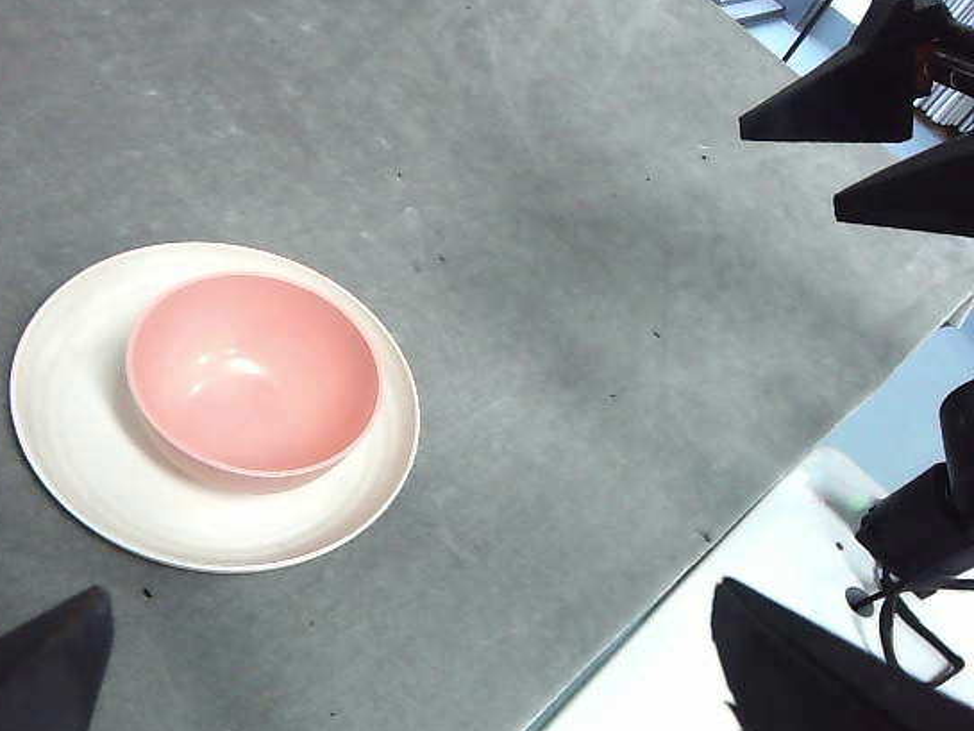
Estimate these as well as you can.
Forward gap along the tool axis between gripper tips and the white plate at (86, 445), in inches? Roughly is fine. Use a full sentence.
The along-axis distance from the fingertips to the white plate at (86, 445) works out to 10 inches.
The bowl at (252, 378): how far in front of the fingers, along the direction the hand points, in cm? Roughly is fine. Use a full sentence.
The along-axis distance from the fingertips to the bowl at (252, 378) works out to 32 centimeters.
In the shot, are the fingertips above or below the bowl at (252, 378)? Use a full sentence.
The fingertips appear below the bowl at (252, 378) in the shot.
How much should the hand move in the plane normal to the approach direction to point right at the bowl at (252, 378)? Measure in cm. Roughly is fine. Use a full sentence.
The in-plane displacement from the gripper axis to the bowl at (252, 378) amounts to 9 centimeters to the left and 7 centimeters down.
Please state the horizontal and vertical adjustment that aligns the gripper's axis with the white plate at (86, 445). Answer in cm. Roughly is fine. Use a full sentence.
The alignment correction needed for the white plate at (86, 445) in the gripper's own frame is 16 centimeters to the left and 8 centimeters down.
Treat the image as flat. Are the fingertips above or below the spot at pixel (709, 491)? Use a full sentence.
In the image, the fingertips are below the spot at pixel (709, 491).
